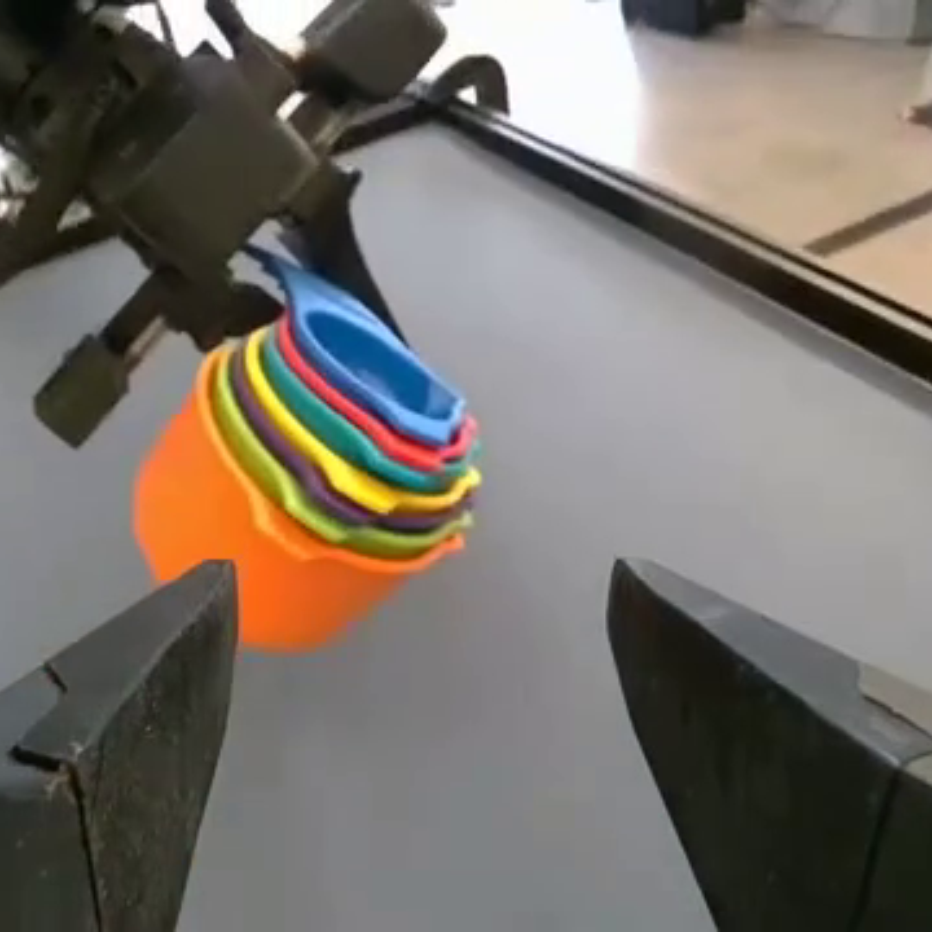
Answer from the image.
left or right the nested coloured plastic measuring cups at (306,472): left
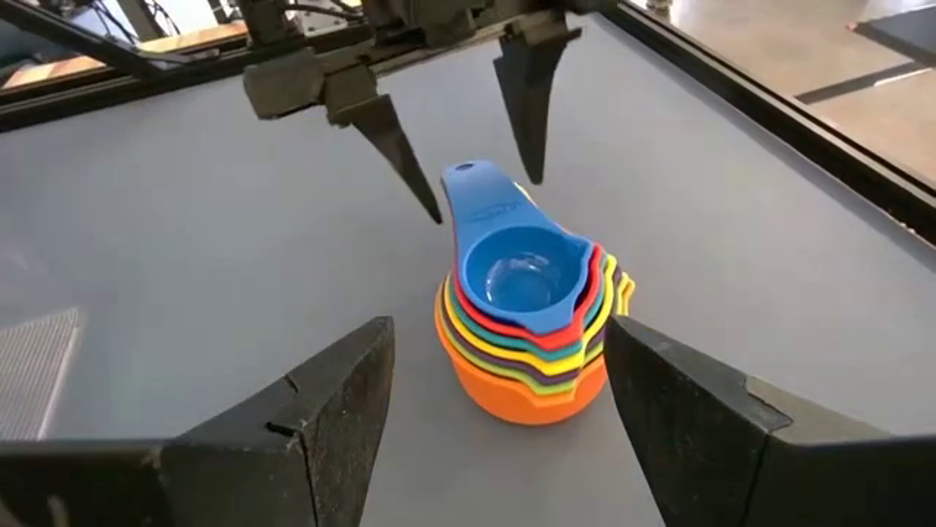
left or right the blue cup at (521,278): right
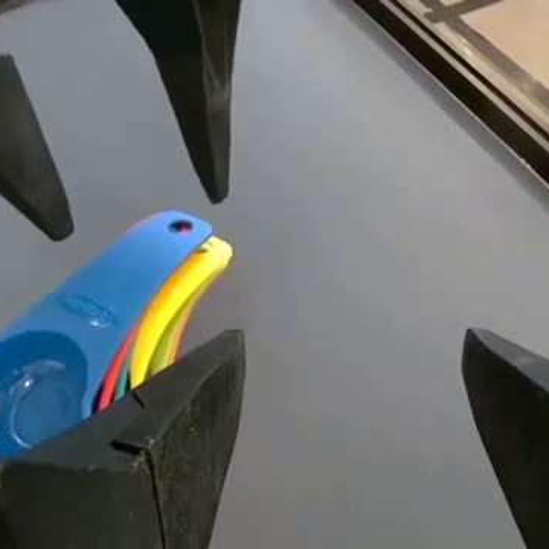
left or right the cups at (63,366): left
